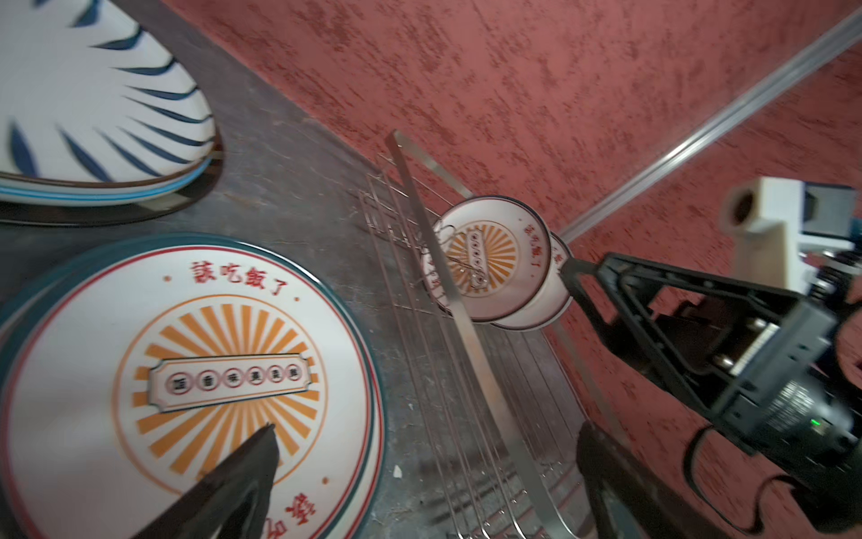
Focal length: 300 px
Must the blue-rimmed plate at (109, 128) go left or right to be in the horizontal centre of the picture?
[A] right
[B] left
Answer:
A
For a robot that picked up the blue-rimmed plate at (109, 128), which way would it carry it to reach the dish rack at (501, 408), left or right in the frame?
[A] left
[B] right
Answer:
B
If someone slid the dish rack at (501, 408) over to the blue-rimmed plate at (109, 128), would it travel up or down in the frame?
[A] down
[B] up
Answer:
B
Would a 0.04 metres forward shift leave the gripper's fingertips beyond the dish rack at (501, 408)?
[A] No
[B] Yes
Answer:
A
Would the gripper fingertips overshoot the blue-rimmed plate at (109, 128) given a forward move of 0.3 metres?
[A] Yes
[B] No
Answer:
A
